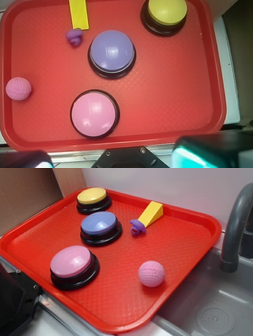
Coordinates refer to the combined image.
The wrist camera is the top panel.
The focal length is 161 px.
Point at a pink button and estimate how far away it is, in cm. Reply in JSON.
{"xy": [94, 113], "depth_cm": 25.9}
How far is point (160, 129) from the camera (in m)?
0.292
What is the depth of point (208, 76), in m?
0.302
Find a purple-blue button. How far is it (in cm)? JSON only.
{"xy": [112, 53], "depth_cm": 27.0}
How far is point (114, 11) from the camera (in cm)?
31.0
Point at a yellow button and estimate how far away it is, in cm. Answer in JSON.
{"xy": [166, 10], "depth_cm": 27.9}
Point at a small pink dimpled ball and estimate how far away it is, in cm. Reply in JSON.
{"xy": [19, 89], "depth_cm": 26.6}
